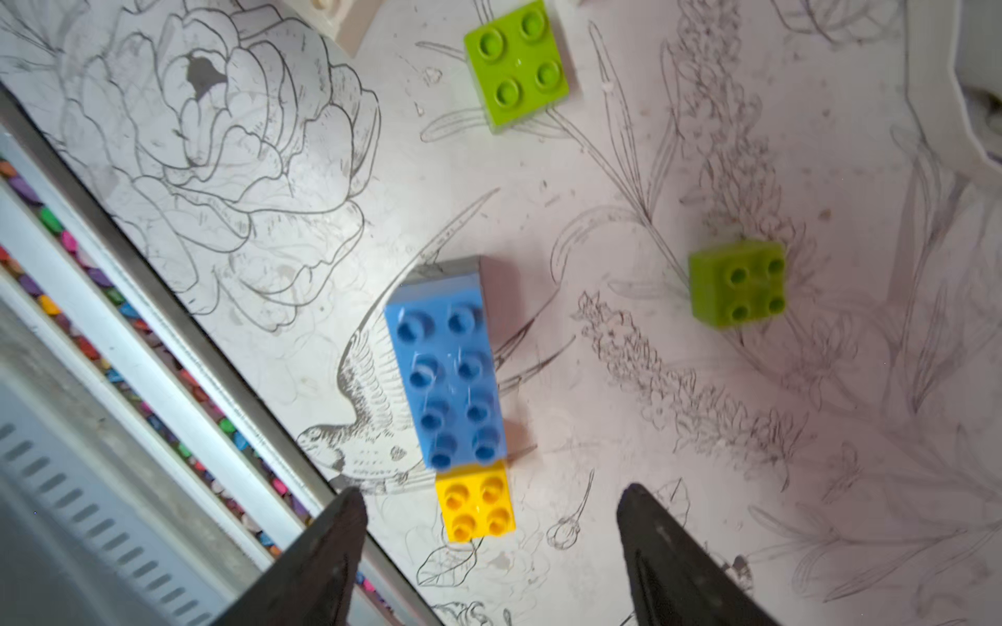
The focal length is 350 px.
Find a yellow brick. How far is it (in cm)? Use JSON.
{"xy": [475, 498], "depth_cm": 15.8}
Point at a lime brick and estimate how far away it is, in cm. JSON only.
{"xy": [513, 53], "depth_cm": 13.0}
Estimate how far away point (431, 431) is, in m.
0.122
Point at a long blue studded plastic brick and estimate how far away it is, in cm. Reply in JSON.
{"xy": [436, 320], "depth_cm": 11.2}
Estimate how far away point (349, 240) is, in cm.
16.5
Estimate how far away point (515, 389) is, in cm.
18.7
